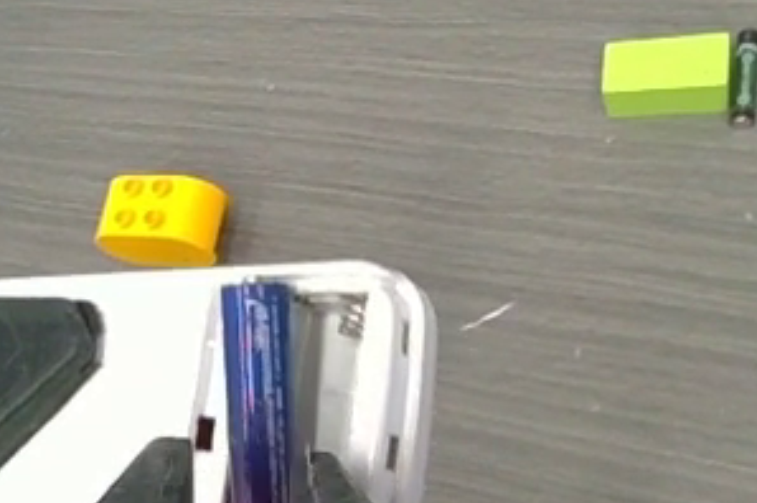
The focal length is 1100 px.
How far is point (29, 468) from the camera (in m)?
0.197
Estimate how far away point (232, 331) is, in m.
0.161
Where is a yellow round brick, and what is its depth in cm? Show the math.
Position in the image: (161, 222)
Endpoints: (100, 221), (222, 221)
Size in the image = 222 - 100 = 122 px
Real size ≈ 5.9 cm
Distance from the camera = focal length · real size / size in the image = 1100 · 5.9 / 122 = 53.2 cm
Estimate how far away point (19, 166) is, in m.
0.619
